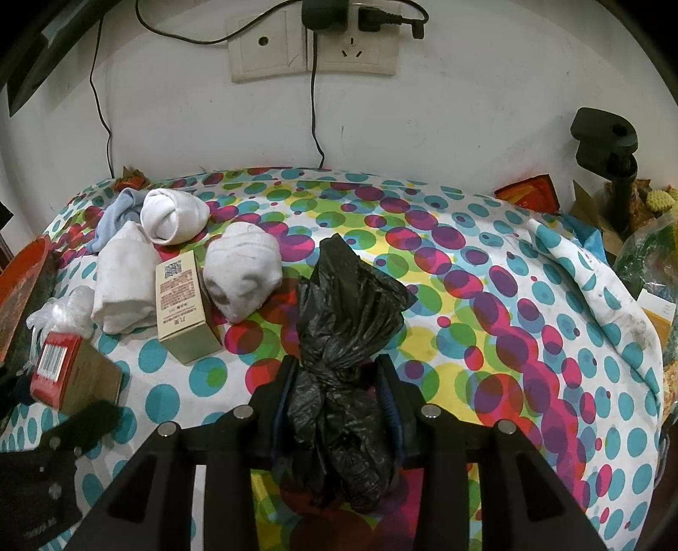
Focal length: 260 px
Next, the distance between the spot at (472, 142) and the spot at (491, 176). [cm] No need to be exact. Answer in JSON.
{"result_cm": 5}
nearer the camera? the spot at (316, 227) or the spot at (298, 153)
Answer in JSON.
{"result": "spot at (316, 227)"}
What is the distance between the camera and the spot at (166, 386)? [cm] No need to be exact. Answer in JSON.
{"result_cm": 12}
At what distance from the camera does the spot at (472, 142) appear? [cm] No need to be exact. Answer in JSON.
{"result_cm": 21}
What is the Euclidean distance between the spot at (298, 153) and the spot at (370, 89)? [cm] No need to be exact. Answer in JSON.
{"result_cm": 11}
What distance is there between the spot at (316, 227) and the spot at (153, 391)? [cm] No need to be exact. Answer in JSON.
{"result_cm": 17}
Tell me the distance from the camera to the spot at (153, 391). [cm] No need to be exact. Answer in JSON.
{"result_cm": 12}
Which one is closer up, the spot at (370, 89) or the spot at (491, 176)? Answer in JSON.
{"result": "spot at (370, 89)"}
